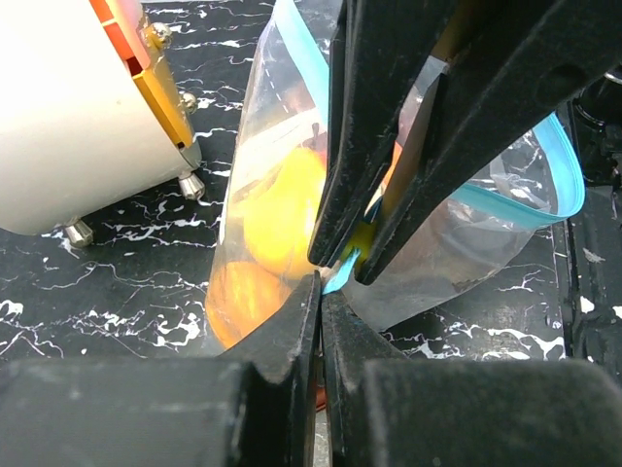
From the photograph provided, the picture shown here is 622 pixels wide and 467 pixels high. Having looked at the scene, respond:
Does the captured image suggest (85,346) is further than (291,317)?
Yes

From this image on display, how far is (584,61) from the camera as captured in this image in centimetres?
7.5

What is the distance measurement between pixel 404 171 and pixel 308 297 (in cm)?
4.5

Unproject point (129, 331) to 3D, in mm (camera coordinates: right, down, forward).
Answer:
(-167, 90, 392)

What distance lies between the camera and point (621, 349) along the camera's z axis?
1.047 feet

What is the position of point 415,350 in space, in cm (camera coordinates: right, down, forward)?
(8.6, 9.6, 34.2)

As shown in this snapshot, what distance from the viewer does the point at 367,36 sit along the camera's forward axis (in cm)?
8.1

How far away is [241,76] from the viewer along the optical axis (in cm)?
56.3

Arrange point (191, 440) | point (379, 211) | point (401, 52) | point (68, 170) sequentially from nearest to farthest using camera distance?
point (191, 440), point (401, 52), point (379, 211), point (68, 170)

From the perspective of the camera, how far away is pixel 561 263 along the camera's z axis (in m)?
0.364

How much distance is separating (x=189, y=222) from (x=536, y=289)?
13.47 inches

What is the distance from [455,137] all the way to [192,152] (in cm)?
34.3

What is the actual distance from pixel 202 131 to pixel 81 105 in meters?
0.218

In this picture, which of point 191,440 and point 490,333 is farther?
point 490,333

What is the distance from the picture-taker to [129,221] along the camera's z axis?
461 millimetres

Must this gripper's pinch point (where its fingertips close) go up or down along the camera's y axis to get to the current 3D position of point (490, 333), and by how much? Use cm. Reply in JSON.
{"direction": "down", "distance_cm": 6.2}

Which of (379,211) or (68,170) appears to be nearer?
(379,211)

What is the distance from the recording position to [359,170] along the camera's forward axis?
0.343 ft

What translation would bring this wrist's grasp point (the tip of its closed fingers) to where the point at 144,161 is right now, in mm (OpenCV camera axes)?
(-145, -81, 213)

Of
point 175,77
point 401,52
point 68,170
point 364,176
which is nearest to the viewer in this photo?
point 401,52

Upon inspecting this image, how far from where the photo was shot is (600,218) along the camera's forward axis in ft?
1.246

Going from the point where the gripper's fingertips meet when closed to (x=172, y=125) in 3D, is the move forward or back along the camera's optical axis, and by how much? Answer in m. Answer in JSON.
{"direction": "forward", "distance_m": 0.195}

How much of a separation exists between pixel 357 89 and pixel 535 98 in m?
0.036

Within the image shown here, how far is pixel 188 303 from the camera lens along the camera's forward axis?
39.8 cm

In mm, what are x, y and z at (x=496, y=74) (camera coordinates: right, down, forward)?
(36, -31, 81)

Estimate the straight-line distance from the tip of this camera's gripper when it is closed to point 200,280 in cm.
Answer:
28.3
